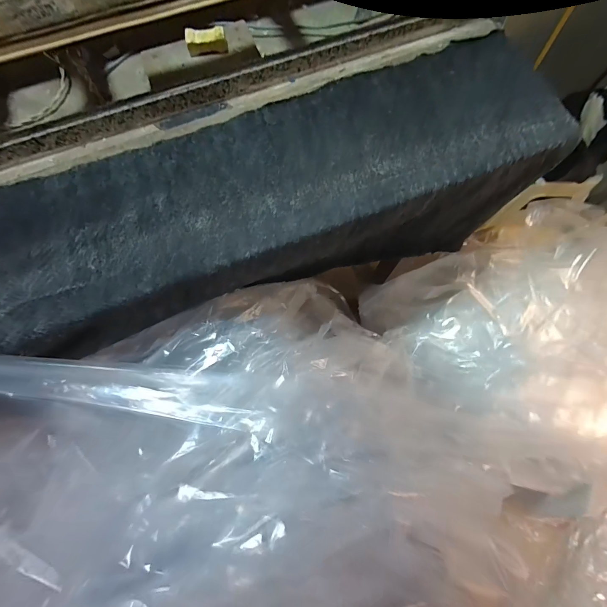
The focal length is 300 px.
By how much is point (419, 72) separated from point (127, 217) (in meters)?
0.416

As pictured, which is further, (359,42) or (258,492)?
(359,42)

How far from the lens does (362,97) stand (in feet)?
1.276

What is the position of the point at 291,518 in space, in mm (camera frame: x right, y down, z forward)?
(-12, 209, 297)

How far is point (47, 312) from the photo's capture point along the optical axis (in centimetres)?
31.9

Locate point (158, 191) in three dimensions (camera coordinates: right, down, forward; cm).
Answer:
(-17.4, -13.5, 36.0)

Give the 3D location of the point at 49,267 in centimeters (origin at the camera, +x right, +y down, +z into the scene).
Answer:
(-28.2, -4.0, 33.3)

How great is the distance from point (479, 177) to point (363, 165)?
5.65 inches

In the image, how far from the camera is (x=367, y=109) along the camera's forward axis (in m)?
0.386

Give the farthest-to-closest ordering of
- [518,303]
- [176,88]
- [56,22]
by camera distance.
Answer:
1. [518,303]
2. [176,88]
3. [56,22]

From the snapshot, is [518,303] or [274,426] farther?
[518,303]

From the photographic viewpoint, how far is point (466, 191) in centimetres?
39.3

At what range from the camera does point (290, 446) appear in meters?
0.354

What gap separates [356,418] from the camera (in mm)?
407

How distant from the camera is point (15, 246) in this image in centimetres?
33.6

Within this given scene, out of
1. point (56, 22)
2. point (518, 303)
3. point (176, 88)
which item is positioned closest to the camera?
point (56, 22)

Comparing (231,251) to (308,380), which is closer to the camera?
(231,251)

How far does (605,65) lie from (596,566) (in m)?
1.462

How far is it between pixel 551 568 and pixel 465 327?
773 mm

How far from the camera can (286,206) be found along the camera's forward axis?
13.93 inches

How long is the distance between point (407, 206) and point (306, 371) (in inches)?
9.78

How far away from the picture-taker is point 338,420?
39.3 cm

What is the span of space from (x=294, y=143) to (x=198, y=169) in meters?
0.124
